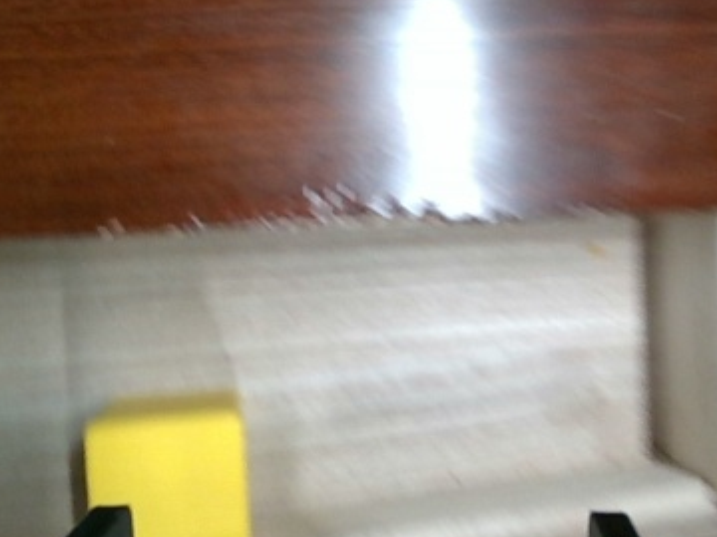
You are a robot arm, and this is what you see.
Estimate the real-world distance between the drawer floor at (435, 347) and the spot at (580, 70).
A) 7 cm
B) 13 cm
B
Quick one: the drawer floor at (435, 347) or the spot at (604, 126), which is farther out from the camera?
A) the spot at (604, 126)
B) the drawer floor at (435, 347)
B
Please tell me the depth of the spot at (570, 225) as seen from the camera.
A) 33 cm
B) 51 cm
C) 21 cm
A
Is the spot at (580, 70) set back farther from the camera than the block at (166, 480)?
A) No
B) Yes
A
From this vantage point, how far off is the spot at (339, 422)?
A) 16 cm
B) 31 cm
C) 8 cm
B
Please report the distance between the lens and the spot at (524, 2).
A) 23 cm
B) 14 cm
A
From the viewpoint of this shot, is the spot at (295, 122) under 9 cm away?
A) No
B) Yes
A
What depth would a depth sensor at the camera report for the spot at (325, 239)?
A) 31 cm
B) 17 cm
A
